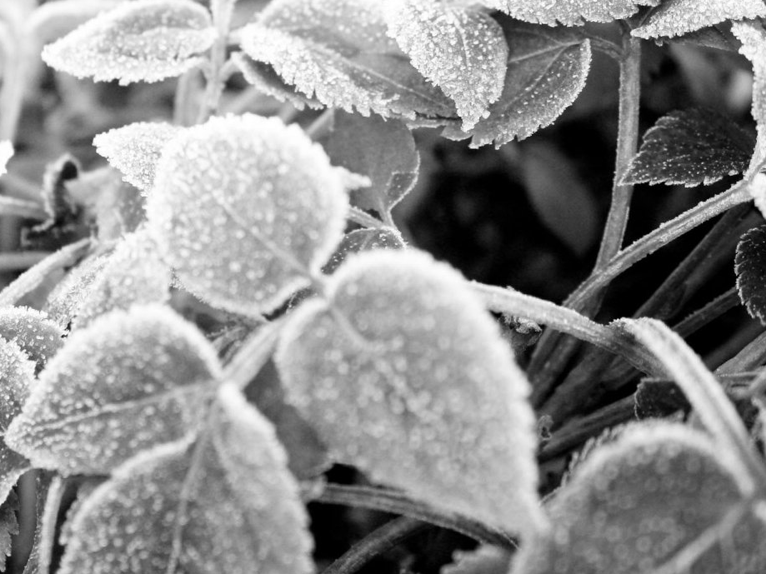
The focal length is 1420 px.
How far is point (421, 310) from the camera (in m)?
0.186
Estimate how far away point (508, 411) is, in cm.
17.7
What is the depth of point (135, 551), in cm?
19.1
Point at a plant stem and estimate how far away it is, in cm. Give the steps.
Position in the image: (622, 147)
Opposite edges: (603, 265), (635, 37)
Apparent size = √((635 − 603)² + (265 − 37)²) = 230 px
True size ≈ 4.0 cm
Distance = focal length × true size / apparent size = 1420 × 4.0 / 230 = 24.7 cm
